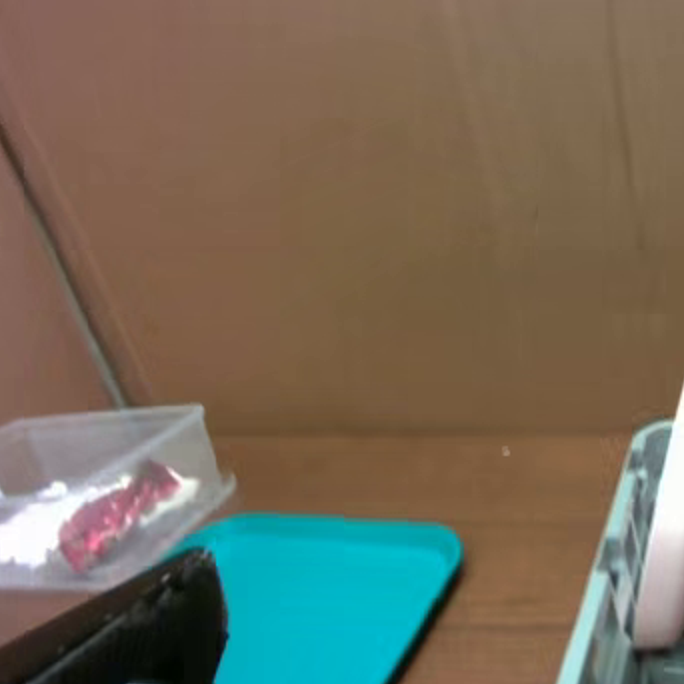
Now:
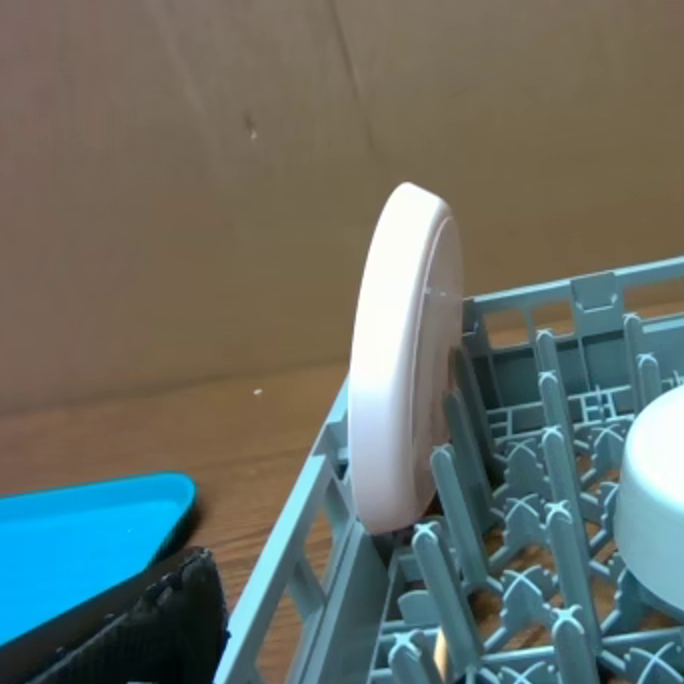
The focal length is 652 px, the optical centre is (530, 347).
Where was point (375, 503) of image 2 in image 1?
[653, 630]
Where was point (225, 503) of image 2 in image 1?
[481, 564]
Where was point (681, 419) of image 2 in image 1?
out of view
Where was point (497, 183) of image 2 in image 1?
out of view
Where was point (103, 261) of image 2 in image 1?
[397, 321]
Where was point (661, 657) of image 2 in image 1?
out of view
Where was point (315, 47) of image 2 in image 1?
[603, 158]
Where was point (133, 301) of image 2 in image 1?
[414, 356]
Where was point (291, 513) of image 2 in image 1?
[582, 626]
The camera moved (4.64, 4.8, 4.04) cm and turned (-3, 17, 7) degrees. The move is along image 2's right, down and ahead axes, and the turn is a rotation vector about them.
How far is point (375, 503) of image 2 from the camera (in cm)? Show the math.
In image 1: (653, 630)
Lens distortion: small
Corrected for the turn = (653, 630) rotated by (3, -17, -7) degrees = (488, 581)
Disparity in x = 488 - 375 = 113 px
Pixels from centre = 488 - 530 = -42 px
Depth = (focal length × move right - pixels from centre × move ahead) / disparity = (652 × 4.64 - (-42) × 4.04) / 113 = (3025.28 - (-169.68)) / 113 = 3194.96 / 113 = 28.3 cm
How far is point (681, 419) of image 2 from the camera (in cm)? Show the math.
In image 1: out of view, so can't triangulate
Depth by eye ≈ 27.3 cm
